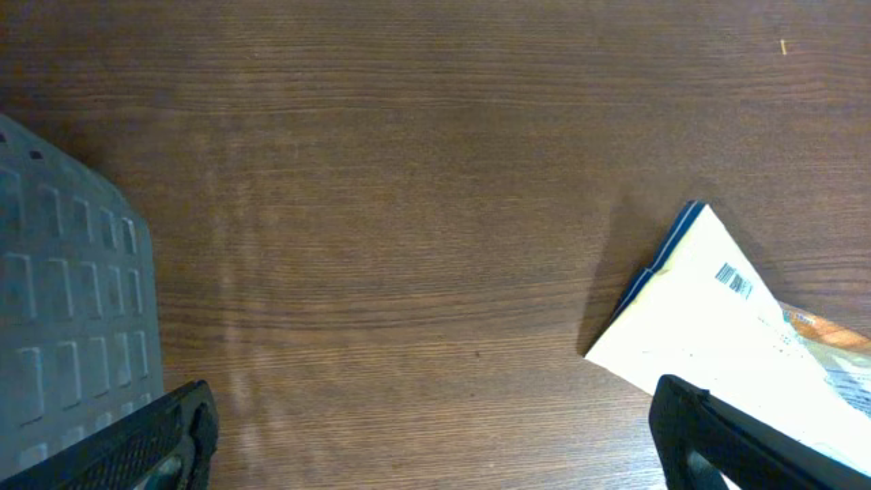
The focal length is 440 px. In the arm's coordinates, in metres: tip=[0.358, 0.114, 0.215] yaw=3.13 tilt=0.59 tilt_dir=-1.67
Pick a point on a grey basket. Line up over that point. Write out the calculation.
Grey basket: pixel (79, 342)
Spot straight below the gripper: (414, 334)
Error right in the picture ≈ -0.165 m
Error up in the picture ≈ 0.000 m
Picture right, in the arm's axes = (cos(yaw), sin(yaw)) = (cos(3.13), sin(3.13)) = (-1.000, 0.012)
Picture up, in the arm's axes = (-sin(yaw), cos(yaw)) = (-0.012, -1.000)
Move = error right × picture right + error up × picture up = -0.165 × (-1.000, 0.012) + 0.000 × (-0.012, -1.000) = (0.165, -0.002) m
New position = tip + move = (0.358, 0.114) + (0.165, -0.002) = (0.523, 0.112) m
Length of the move = √(0.165² + (-0.002)²) = 0.165 m
Lined up before moving (within 0.02 m)? 0.165 ≥ 0.02, so no
